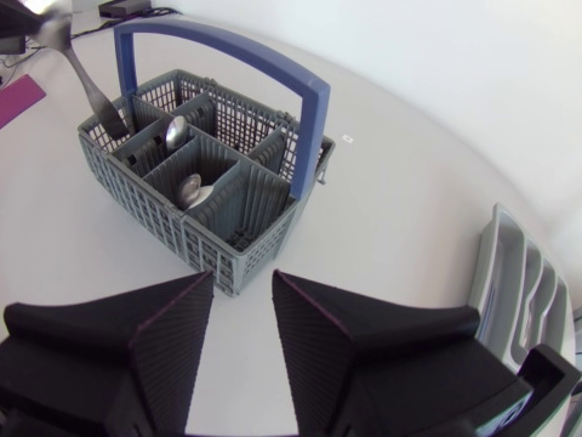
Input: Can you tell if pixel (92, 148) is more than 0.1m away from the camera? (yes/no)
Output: Yes.
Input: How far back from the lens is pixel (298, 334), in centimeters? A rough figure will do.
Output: 8cm.
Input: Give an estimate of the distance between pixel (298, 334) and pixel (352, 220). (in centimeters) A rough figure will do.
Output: 30cm.
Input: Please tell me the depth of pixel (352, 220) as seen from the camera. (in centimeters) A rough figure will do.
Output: 36cm.
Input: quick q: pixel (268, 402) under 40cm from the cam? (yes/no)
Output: Yes.
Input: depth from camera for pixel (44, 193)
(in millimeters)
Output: 276mm.
